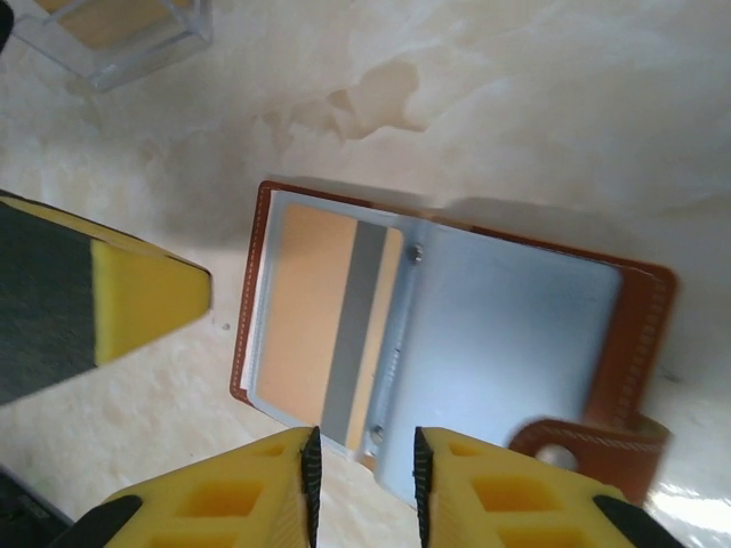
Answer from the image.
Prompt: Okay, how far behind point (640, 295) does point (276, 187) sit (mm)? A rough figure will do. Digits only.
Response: 78

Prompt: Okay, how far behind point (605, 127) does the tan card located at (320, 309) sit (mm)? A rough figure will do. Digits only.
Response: 46

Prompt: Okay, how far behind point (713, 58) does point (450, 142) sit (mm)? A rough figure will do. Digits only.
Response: 39

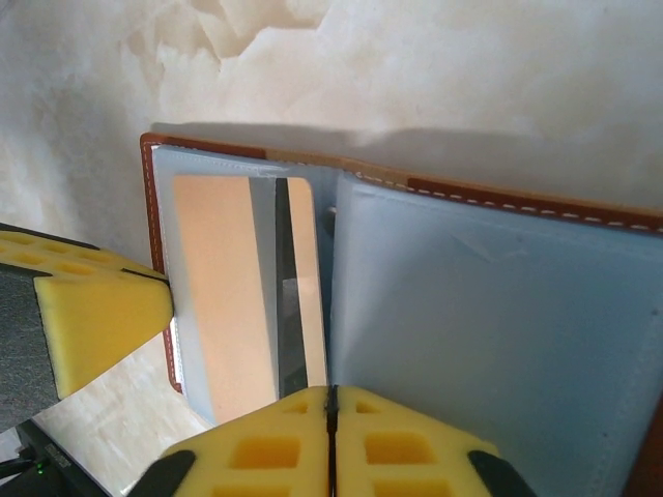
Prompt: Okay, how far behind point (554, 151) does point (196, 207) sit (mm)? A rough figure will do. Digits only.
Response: 44

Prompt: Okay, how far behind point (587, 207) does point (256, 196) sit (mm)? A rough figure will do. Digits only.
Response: 30

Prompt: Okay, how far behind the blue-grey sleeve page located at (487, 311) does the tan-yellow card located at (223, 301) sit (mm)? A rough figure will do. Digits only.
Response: 46

